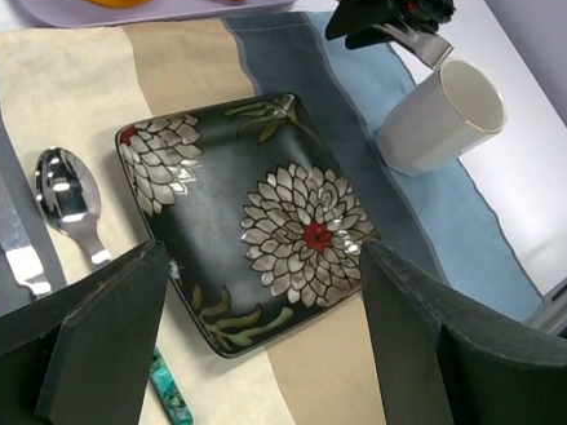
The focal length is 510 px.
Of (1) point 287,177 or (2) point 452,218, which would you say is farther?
(2) point 452,218

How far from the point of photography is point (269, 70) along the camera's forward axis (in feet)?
1.630

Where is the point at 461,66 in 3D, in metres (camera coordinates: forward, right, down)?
(0.477, 0.170, -0.139)

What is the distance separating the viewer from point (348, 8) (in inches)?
17.06

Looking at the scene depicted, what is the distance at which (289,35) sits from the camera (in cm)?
53.1

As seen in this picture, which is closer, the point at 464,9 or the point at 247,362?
the point at 247,362

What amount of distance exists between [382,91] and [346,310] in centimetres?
27.2

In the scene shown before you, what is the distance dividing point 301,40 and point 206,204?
0.782 ft

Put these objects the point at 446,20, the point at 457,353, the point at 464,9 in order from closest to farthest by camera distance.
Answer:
the point at 457,353, the point at 446,20, the point at 464,9

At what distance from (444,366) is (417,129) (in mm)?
428

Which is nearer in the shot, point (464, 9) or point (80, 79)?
point (80, 79)

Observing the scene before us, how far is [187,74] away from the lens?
0.450 meters

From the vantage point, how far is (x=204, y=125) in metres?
0.422

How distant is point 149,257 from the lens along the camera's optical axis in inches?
5.14

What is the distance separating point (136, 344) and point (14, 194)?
0.889 feet

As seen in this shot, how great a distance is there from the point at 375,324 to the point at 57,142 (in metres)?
0.318

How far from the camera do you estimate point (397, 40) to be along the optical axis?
440 mm

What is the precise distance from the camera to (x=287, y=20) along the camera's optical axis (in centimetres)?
54.1

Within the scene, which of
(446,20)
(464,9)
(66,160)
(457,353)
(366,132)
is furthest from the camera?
(464,9)

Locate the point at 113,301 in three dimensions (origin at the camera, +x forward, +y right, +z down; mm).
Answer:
(103, -35, 18)

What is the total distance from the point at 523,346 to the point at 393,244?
42.0cm

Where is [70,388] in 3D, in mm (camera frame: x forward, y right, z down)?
(83, -35, 29)

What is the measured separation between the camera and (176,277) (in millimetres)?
357
